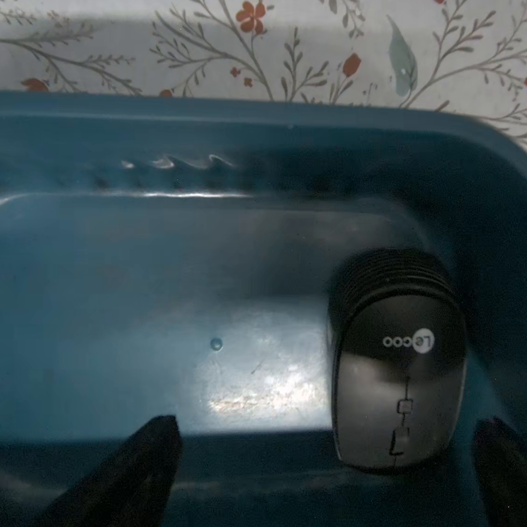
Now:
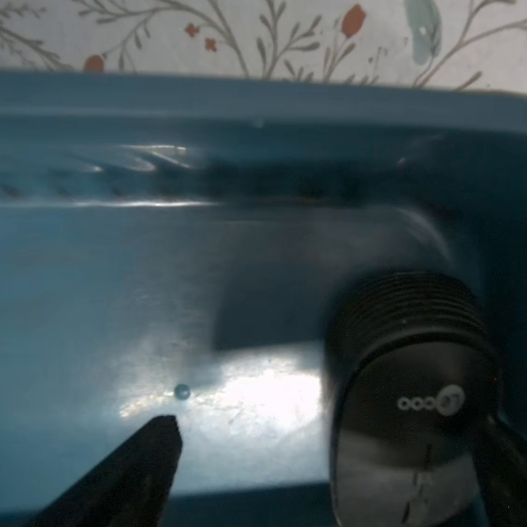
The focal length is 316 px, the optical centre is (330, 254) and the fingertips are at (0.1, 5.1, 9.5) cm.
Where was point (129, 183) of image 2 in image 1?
[186, 178]
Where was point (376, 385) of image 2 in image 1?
[366, 327]
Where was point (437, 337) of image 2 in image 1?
[413, 291]
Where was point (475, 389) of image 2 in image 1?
[442, 332]
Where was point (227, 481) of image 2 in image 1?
[249, 423]
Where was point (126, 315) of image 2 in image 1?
[177, 281]
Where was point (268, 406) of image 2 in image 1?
[283, 359]
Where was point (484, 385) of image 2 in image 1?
[449, 330]
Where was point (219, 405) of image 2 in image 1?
[244, 357]
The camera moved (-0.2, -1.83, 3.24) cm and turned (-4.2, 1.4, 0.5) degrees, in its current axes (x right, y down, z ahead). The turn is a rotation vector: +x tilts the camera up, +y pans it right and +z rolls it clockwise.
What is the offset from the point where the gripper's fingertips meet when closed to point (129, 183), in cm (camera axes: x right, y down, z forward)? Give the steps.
In image 1: (186, 178)
Lens distortion: small
With the camera's turn undone = (186, 178) rotated by (4.2, -1.4, -0.5) degrees = (173, 153)
Shift in x = 173 − 129 = 44 px
Pixels from centre = 173 − 330 = -157 px
Depth = (focal length × move right − pixels from centre × move ahead) ÷ shift = (316 × (-0.2) − (-157) × 3.24) ÷ 44 = (-63.2 − (-508.68)) ÷ 44 = 445.48 ÷ 44 = 10.1 cm
Right of the camera ≈ -6.4 cm
Down from the camera ≈ -2.1 cm
Offset = (right, down, depth) − fingertips = (-6.4, -2.1, 10.1) − (0.1, 5.1, 9.5) = (-6.5, -7.2, 0.6) cm
Between the fingers? no
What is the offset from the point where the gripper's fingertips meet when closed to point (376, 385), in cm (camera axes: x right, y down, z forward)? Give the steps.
In image 1: (366, 327)
Lens distortion: small
With the camera's turn undone = (366, 327) rotated by (4.2, -1.4, -0.5) degrees = (358, 303)
Shift in y = 303 − 385 = -82 px
Pixels from centre = 303 − 254 = 49 px
Depth = (focal length × move down − pixels from centre × move ahead) ÷ shift = (316 × (-1.83) − 49 × 3.24) ÷ (-82) = (-578.28 − 158.76) ÷ (-82) = -737.04 ÷ (-82) = 9.0 cm
Right of the camera ≈ 1.3 cm
Down from the camera ≈ 3.5 cm
Offset = (right, down, depth) − fingertips = (1.3, 3.5, 9.0) − (0.1, 5.1, 9.5) = (1.2, -1.6, -0.5) cm
Between the fingers? maybe
